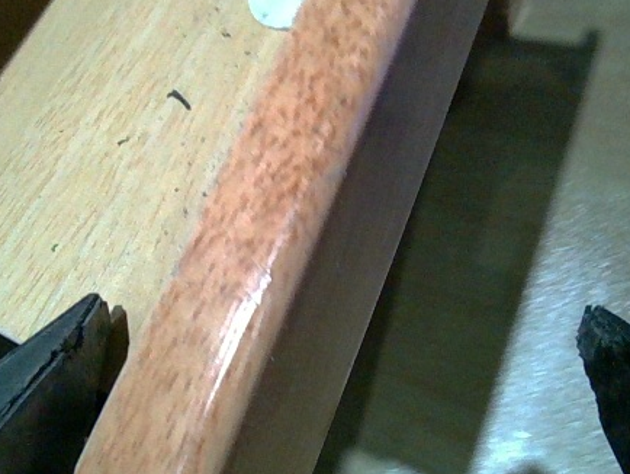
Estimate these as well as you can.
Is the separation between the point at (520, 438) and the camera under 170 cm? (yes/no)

Yes

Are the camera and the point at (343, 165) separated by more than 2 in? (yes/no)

Yes

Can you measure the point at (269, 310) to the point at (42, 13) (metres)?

Around 0.136 m

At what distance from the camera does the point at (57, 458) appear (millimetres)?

Around 82 mm

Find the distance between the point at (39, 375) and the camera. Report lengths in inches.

Around 3.1 in

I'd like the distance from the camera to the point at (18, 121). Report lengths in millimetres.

Around 144 mm

